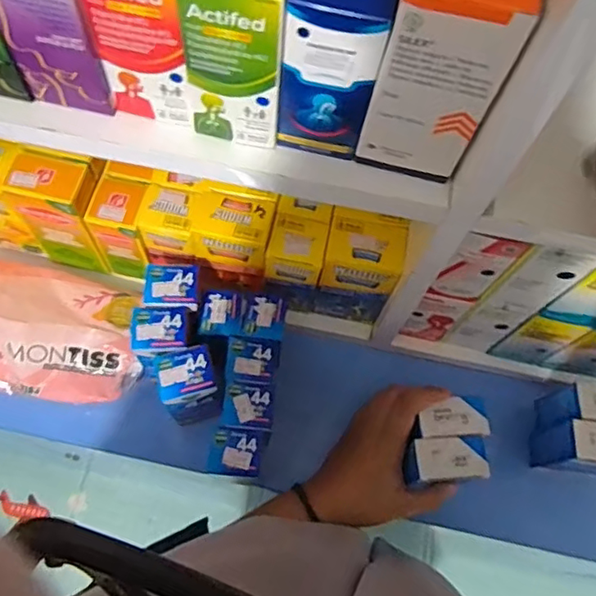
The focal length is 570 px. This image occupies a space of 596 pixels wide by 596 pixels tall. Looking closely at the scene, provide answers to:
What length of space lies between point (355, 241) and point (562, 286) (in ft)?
0.498

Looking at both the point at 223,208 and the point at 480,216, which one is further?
the point at 223,208

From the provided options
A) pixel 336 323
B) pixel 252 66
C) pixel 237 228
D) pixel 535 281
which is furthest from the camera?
pixel 336 323

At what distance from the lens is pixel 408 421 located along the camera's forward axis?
0.479 m

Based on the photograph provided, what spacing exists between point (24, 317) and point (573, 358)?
50.2 cm

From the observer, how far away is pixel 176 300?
46.5cm

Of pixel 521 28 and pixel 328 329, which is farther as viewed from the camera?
pixel 328 329

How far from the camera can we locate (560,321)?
0.473m

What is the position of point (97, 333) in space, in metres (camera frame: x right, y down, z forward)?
(-0.183, 0.032, 0.520)

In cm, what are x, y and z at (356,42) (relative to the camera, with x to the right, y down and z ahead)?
(2.7, -11.8, 26.1)

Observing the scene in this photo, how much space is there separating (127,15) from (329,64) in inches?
4.05

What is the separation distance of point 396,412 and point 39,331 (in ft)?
1.045

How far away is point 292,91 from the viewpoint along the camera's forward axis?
0.991 feet

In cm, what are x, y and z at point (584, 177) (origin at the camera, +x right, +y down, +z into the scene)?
(17.1, -7.3, 34.9)

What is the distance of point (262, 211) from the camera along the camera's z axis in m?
0.465

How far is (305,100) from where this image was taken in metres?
0.305

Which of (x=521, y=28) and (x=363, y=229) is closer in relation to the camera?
(x=521, y=28)

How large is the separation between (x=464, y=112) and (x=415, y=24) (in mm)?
59

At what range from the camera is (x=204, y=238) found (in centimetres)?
46.4

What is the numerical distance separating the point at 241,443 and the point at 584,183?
302 millimetres

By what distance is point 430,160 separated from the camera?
0.327m

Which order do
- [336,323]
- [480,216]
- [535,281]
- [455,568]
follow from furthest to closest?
[455,568] > [336,323] > [535,281] > [480,216]

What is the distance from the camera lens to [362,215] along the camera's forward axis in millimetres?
474
